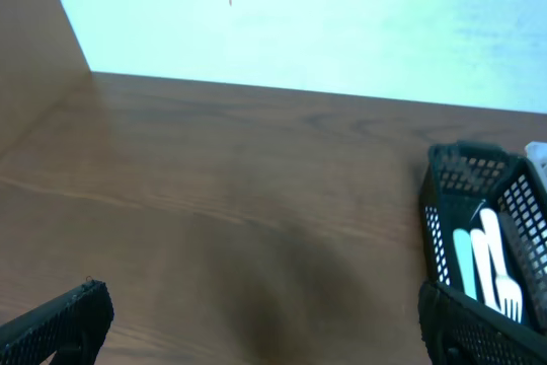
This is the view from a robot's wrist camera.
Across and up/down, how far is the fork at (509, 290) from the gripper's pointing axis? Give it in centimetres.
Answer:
right 29.0 cm, down 20.7 cm
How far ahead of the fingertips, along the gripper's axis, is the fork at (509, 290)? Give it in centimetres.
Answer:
21.6 cm
